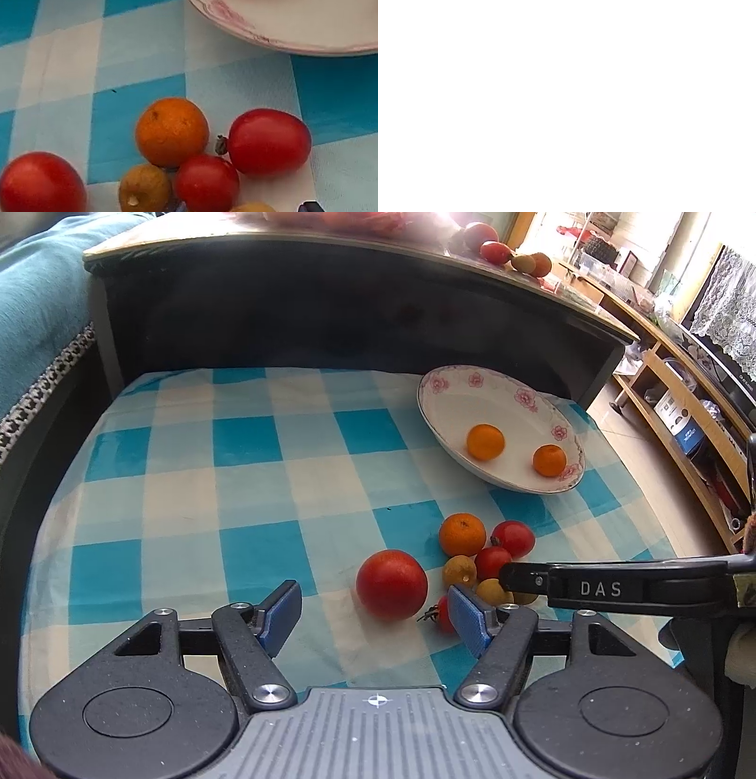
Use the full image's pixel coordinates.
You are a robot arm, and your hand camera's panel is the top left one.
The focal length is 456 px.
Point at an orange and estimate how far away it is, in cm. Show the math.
Pixel: (171, 132)
Edges: (138, 150), (203, 113)
Apparent size = sqrt((203 - 138)**2 + (150 - 113)**2) = 75 px
Physical size ~ 3.4 cm
Depth = focal length * physical size / apparent size = 456 * 3.4 / 75 = 20.7 cm
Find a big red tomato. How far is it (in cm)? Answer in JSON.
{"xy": [41, 196], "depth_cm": 18.5}
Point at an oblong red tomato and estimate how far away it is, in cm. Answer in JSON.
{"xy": [269, 141], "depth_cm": 18.6}
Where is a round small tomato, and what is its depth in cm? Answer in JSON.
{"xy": [206, 186], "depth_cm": 18.5}
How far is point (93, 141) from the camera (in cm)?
23.3
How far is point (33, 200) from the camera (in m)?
0.184
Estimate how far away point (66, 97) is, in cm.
25.3
